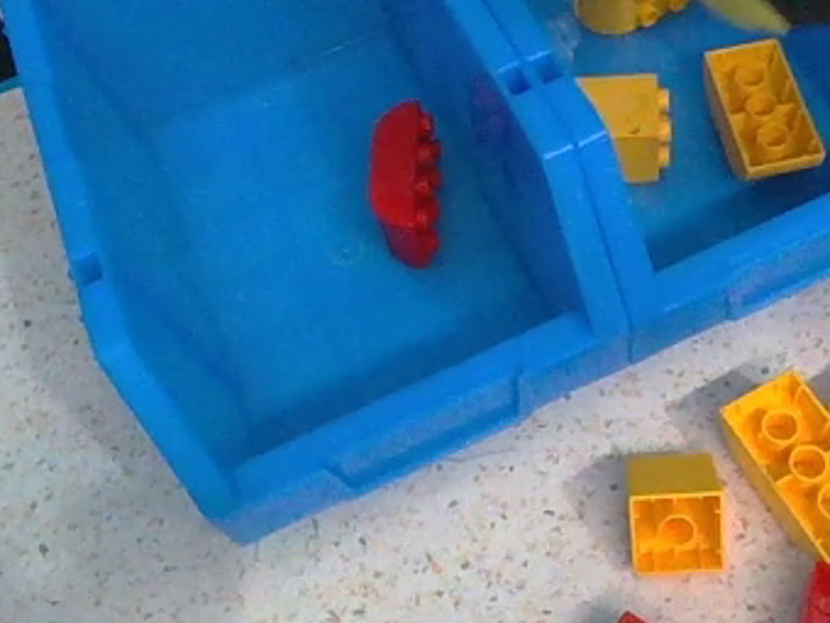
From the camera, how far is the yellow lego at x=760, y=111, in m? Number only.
0.393
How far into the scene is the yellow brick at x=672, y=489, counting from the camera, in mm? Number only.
320
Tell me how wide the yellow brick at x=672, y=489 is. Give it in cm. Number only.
3.1
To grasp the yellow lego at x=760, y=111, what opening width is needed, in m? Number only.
0.036
